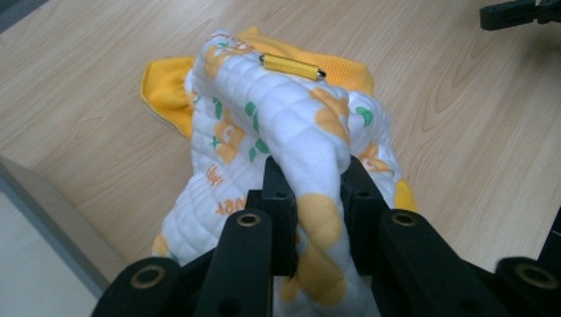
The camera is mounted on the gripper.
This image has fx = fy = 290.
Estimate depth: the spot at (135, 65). Maybe 0.323 metres.
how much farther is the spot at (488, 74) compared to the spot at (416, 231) Roughly 0.245 metres.
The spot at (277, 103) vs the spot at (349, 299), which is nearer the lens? The spot at (349, 299) is nearer.
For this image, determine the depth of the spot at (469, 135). About 0.286 metres.
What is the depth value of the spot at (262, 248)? The camera is 0.062 metres from the spot at (262, 248).
